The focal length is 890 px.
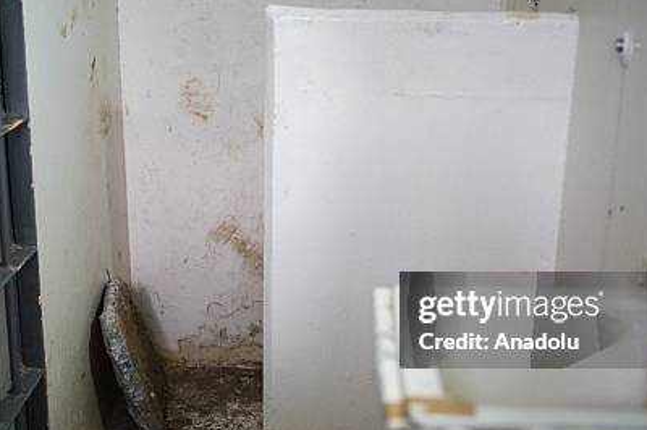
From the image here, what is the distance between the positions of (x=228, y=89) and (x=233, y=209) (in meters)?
0.43

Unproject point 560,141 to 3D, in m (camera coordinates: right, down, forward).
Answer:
(0.52, -0.16, 1.96)

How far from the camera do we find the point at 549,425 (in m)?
0.92

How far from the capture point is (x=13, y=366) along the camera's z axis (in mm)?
2099

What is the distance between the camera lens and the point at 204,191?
3144 mm

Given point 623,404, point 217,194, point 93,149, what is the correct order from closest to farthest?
point 623,404 < point 93,149 < point 217,194

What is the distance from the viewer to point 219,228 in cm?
318

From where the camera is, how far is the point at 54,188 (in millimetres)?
2267

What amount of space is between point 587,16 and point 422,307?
2.40 ft

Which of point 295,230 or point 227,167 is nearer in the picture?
point 295,230

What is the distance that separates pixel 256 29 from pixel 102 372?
3.99ft

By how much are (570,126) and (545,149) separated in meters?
0.07

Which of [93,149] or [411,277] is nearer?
[411,277]

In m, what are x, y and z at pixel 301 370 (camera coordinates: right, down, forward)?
(-0.05, 0.38, 2.17)

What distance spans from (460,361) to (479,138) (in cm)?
72

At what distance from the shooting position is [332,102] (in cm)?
195

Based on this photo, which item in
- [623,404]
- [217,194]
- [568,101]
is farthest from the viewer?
[217,194]

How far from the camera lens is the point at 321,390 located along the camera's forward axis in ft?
7.19

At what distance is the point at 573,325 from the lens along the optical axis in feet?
5.06

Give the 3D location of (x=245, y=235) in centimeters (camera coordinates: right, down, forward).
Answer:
(-28, 7, 318)

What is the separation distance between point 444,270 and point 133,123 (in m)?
1.45

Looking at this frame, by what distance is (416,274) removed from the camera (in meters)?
2.08
